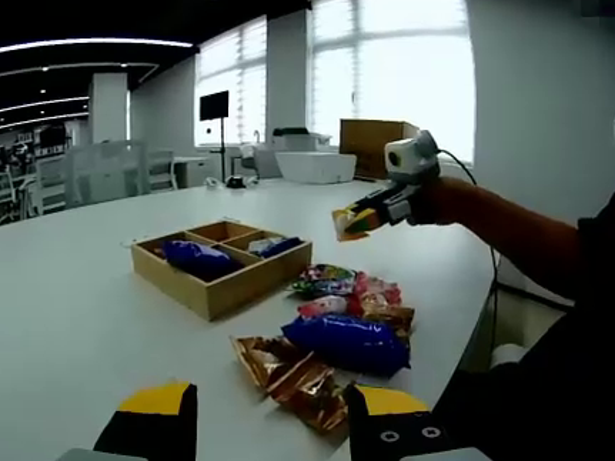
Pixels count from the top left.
Is the distance from the camera to the surface at 334,104 greater than the distance to the white table at 37,330?
yes
Is the distance from the camera to the yellow packet at 343,223 greater than the distance to the brown packets at 294,380?
yes
Is the distance from the camera to the box at 219,287 greater than the distance to the surface at 257,146?
no
Is the distance from the camera to the surface at 483,239 greater than the distance to the surface at 243,280?
yes
